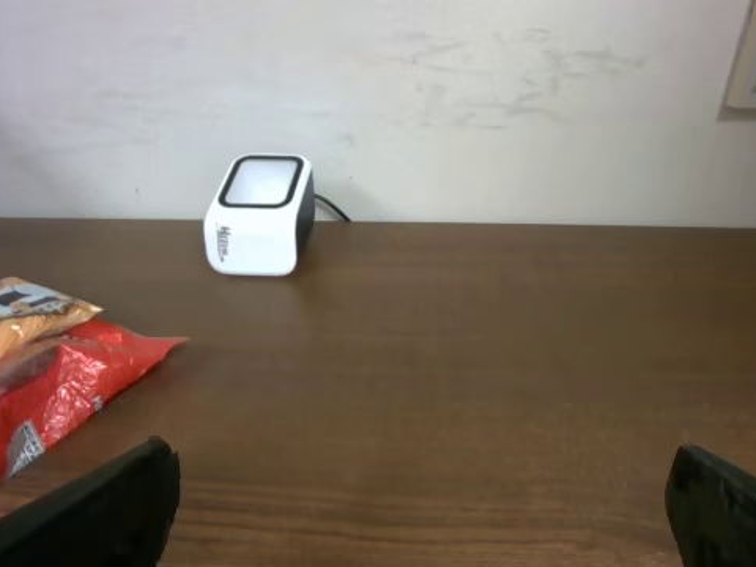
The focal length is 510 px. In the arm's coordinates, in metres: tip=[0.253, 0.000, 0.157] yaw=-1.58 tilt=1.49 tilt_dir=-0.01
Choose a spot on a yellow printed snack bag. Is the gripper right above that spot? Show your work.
Yellow printed snack bag: pixel (7, 312)
Going straight down, the gripper lands: below the image
Gap right in the image ≈ -0.303 m
Gap up in the image ≈ 0.241 m
Image right, in the arm's axes = (cos(yaw), sin(yaw)) = (cos(-1.58), sin(-1.58)) = (-0.009, -1.000)
Image up, in the arm's axes = (-sin(yaw), cos(yaw)) = (1.000, -0.009)
Move = gap right · image right + gap up · image up = -0.303 · (-0.009, -1.000) + 0.241 · (1.000, -0.009) = (0.244, 0.301) m
Goal = tip + move = (0.253, 0.000) + (0.244, 0.301) = (0.497, 0.301) m
Length of the move = √(0.244² + 0.301²) = 0.387 m
Lined up (within 0.02 m)? 0.387 ≥ 0.02, so no
